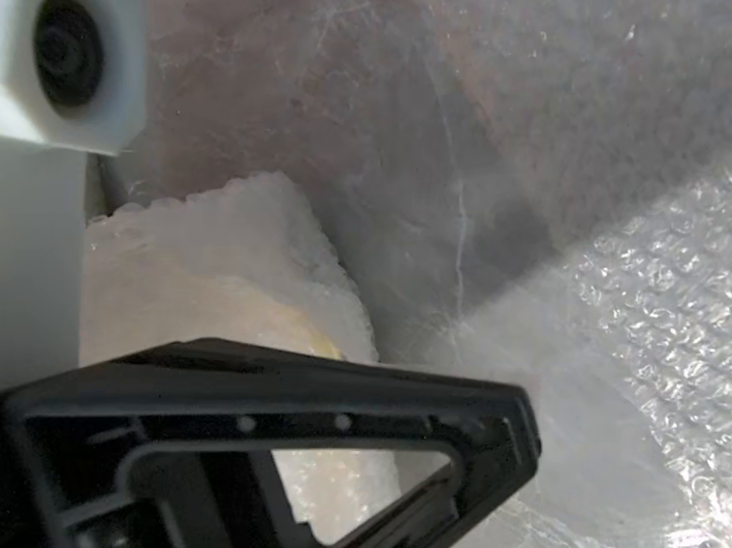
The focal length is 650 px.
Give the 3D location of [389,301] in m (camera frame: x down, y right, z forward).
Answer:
(0.011, 0.012, 0.282)

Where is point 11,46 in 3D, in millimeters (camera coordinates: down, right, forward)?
(-34, -55, 137)

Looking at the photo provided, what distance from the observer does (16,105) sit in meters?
0.140

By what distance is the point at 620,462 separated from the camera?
0.203 metres

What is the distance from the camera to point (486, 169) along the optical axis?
0.754ft

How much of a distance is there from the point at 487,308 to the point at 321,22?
127mm

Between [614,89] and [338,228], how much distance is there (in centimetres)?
14.3

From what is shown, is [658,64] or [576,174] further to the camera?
[576,174]

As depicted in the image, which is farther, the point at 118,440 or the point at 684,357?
the point at 684,357

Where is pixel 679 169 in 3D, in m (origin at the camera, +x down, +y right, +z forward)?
(-0.029, 0.088, 0.172)

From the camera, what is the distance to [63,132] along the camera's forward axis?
0.490ft

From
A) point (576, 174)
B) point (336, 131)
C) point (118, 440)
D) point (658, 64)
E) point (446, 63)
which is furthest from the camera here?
point (336, 131)

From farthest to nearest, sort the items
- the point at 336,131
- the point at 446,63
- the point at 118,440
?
1. the point at 336,131
2. the point at 446,63
3. the point at 118,440

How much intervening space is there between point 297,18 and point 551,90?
131mm

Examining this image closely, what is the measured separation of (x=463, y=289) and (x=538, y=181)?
0.053 m

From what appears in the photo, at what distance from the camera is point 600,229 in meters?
0.196

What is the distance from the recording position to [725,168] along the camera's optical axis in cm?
16.1

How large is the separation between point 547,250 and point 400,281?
76 millimetres

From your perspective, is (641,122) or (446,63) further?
(446,63)

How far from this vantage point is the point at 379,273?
0.284 metres

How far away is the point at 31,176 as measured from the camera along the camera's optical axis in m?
0.156

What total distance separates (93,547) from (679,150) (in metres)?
0.159

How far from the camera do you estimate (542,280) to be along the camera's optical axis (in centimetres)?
21.8
